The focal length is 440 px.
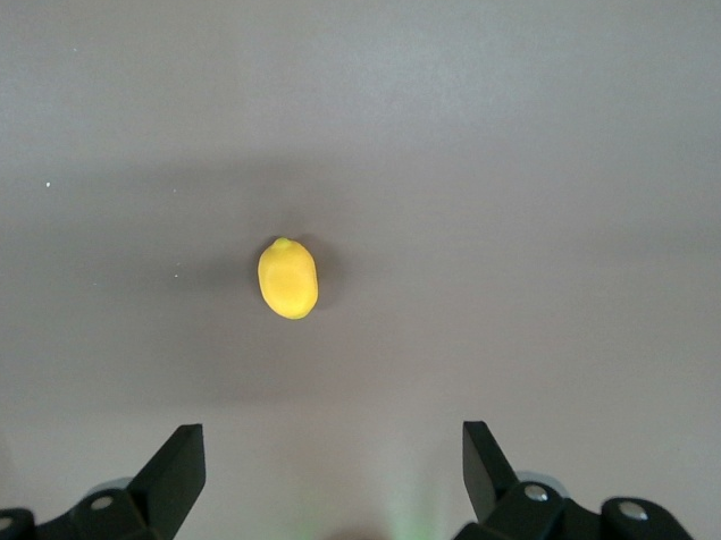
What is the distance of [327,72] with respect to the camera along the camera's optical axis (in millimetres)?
434

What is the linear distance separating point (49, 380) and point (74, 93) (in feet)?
1.128

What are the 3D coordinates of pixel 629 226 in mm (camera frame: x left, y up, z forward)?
(-307, 50, 496)

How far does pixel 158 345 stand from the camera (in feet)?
1.732

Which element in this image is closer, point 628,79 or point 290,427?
point 628,79

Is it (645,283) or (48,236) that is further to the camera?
(645,283)

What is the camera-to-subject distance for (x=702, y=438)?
0.601 meters

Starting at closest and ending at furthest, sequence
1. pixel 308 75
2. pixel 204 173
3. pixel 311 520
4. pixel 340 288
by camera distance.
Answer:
pixel 308 75 < pixel 204 173 < pixel 340 288 < pixel 311 520

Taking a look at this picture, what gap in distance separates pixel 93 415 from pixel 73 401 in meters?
0.031

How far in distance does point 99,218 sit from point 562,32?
1.695ft

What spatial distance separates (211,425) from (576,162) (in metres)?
0.541

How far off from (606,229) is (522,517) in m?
0.480

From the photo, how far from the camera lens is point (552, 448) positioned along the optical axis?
0.600 metres

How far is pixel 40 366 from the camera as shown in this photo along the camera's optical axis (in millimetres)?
531

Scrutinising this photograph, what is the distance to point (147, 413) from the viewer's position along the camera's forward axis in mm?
559

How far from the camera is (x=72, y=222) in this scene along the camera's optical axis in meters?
0.476

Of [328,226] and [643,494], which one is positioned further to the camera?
[643,494]

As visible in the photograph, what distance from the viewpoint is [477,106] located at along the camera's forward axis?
17.65 inches

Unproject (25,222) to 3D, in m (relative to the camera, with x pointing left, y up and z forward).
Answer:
(0.364, 0.051, 0.474)

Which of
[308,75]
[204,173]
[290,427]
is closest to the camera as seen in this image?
[308,75]

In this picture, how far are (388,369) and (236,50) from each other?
392 millimetres

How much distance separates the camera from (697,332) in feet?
1.787

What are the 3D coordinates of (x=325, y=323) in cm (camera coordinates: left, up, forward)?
(4.2, -6.4, 52.6)
